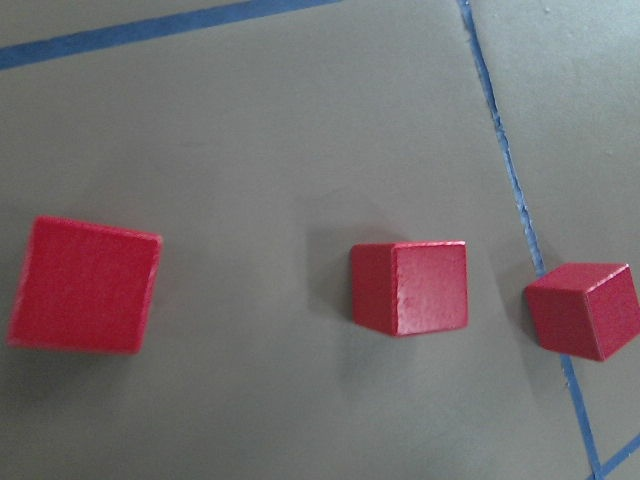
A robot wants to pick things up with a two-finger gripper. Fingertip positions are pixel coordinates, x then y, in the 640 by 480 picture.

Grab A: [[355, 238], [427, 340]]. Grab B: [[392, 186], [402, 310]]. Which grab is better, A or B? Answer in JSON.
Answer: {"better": "A", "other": "finger_hits_object"}

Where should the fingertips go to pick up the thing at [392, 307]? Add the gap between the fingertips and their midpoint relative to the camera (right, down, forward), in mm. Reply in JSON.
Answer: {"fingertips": [[389, 349], [410, 224]], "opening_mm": 76, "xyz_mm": [48, 26, 280]}

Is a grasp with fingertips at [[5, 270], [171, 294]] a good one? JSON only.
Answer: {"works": true}

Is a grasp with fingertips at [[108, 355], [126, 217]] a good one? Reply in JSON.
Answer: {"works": true}

